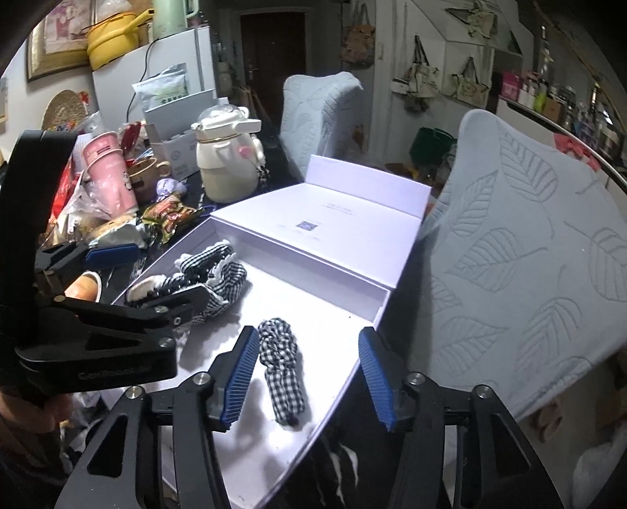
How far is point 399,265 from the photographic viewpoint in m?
0.221

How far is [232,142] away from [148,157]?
1.092 feet

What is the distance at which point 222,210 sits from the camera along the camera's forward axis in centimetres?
28.1

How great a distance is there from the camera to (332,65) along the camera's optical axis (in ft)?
7.338

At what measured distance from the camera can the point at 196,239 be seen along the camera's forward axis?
0.263 metres

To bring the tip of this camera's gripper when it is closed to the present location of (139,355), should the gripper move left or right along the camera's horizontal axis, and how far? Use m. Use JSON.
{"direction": "left", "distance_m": 0.078}

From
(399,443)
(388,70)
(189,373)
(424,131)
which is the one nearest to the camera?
(399,443)

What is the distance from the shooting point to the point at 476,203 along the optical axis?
31.4cm

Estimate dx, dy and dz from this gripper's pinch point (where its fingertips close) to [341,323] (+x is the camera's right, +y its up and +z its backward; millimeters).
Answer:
(31, -20, -106)

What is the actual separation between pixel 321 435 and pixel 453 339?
0.290 meters

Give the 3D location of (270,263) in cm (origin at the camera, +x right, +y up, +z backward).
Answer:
(-4.2, 0.5, -26.3)

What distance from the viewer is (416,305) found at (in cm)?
41.8

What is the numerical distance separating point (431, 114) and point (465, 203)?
1827 millimetres

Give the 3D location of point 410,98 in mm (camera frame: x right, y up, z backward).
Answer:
(775, 1288, -1381)

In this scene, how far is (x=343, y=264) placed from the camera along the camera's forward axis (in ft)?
0.699

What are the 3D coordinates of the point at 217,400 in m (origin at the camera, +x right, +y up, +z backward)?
(-0.031, -0.045, -0.069)

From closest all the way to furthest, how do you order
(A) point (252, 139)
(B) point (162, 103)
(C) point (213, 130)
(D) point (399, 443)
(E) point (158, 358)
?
(E) point (158, 358) < (D) point (399, 443) < (C) point (213, 130) < (A) point (252, 139) < (B) point (162, 103)

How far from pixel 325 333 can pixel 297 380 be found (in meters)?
0.062

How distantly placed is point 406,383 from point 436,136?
1.988 metres

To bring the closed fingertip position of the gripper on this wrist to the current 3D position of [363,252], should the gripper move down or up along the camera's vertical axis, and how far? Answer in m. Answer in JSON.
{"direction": "up", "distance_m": 0.051}

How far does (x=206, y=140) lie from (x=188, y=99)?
0.286m

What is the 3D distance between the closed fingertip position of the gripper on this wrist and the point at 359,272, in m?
0.094

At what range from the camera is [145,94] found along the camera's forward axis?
14.31 inches

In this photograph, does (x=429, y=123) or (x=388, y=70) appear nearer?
(x=388, y=70)

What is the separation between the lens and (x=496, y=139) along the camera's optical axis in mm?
258

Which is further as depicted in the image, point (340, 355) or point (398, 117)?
point (398, 117)
